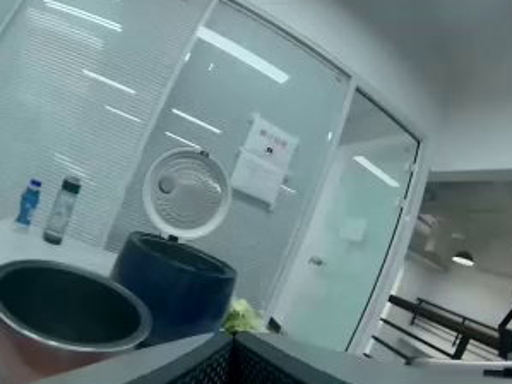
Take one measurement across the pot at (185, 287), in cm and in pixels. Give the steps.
Real span ≈ 25.1 cm
Edge pixels: (112, 275), (225, 316)
Span in pixels = √((225 - 112)² + (316 - 275)²) = 120 px
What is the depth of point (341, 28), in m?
1.68
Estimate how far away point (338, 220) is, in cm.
242.6
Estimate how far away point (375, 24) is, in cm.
177.5
